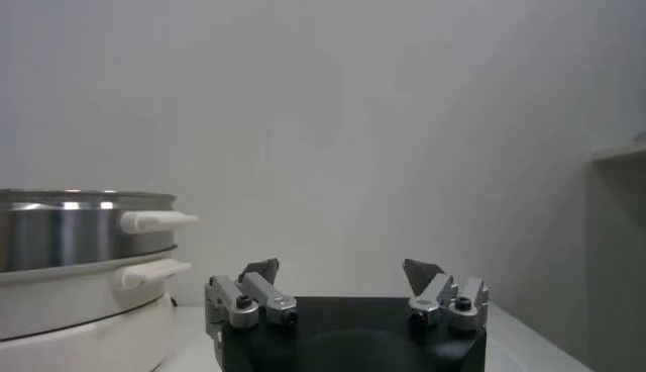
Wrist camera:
**Question:** How far away does the surface at (430, 314) sit from the point where this was shot (centimeters)? No need to be exact.
**Answer:** 14

**Question:** How far away does the surface at (342, 277) sit from the point where this was shot (centimeters)? No need to be exact.
**Answer:** 70

**Question:** How far away does the surface at (356, 284) sit from the point where this was shot (centimeters)? No need to be exact.
**Answer:** 70

**Question:** How far away does the surface at (15, 289) sit from the point where this was shot (centimeters)? No need to be exact.
**Answer:** 29

**Question:** How far away does the surface at (94, 302) sit from the point where this was shot (centimeters)? No need to be exact.
**Answer:** 33

**Question:** How far away does the surface at (118, 262) sit from the point where this was shot (centimeters)? No need to be exact.
**Answer:** 34

